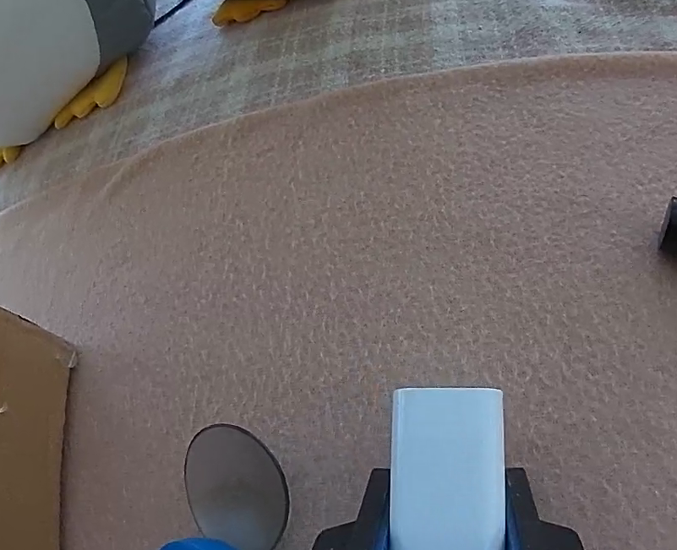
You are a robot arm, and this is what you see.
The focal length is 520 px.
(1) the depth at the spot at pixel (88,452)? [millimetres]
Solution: 174 mm.
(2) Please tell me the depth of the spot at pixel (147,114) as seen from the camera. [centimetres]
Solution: 25.3 cm.
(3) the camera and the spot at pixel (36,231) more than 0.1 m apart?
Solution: Yes.
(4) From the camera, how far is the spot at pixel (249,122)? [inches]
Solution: 8.4 in.
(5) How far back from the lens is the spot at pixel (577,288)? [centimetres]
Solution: 13.5 cm.
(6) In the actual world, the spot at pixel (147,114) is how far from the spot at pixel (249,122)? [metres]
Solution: 0.078 m.
